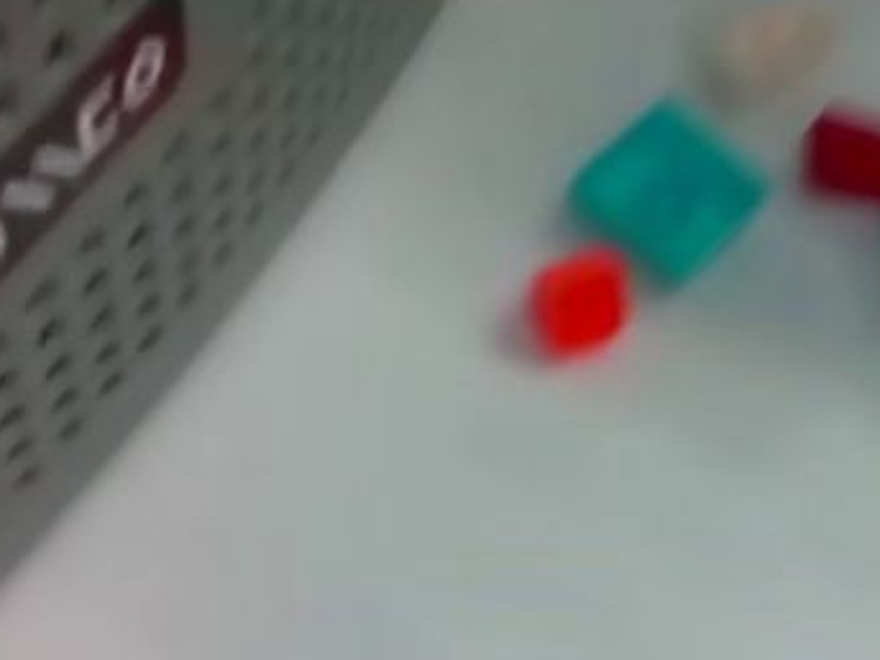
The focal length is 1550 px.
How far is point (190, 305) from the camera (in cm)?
26.3
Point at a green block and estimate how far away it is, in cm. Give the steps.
Position in the image: (666, 188)
Edge pixels: (612, 144), (726, 244)
Span in pixels = sqrt((726 - 612)^2 + (244 - 144)^2) = 152 px
Physical span ≈ 3.2 cm
Depth = focal length * physical span / span in pixels = 1550 * 3.2 / 152 = 32.6 cm
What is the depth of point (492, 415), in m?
0.304
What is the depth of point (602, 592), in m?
0.293
